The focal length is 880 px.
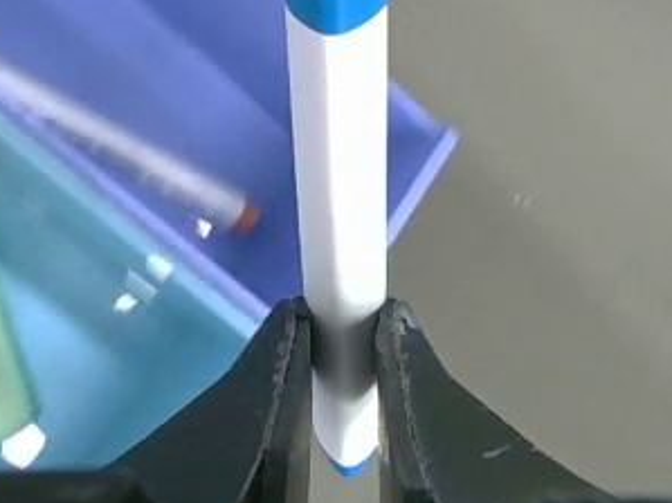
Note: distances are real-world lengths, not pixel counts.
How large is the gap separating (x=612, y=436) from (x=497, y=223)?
0.106 m

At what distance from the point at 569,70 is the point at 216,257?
171mm

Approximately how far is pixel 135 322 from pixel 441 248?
4.67 inches

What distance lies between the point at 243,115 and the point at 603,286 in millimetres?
171

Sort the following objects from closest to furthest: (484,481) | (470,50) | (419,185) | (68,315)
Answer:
(484,481)
(419,185)
(68,315)
(470,50)

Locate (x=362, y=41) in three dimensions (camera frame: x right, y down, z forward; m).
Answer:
(0.003, -0.025, 0.102)

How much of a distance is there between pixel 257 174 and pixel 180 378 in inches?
2.84

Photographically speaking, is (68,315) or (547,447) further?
(547,447)

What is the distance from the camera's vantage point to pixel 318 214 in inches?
4.72

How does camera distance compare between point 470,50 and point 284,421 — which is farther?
point 470,50

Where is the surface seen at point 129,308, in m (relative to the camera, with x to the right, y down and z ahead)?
(-0.065, 0.018, 0.276)

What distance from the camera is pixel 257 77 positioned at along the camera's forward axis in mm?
277

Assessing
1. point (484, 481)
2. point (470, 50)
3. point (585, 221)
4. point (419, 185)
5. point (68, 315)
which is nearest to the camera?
point (484, 481)

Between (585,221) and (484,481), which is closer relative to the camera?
(484,481)

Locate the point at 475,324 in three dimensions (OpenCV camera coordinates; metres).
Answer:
(0.053, 0.028, 0.338)

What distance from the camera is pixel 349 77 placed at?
0.342 feet

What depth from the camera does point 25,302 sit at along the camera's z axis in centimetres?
26.2

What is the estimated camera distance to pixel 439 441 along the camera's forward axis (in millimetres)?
88

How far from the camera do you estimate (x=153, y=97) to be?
279 mm

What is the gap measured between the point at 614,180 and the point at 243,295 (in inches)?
8.30

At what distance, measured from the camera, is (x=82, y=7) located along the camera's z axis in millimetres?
269

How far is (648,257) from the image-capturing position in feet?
1.240

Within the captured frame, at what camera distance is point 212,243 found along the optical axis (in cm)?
28.8
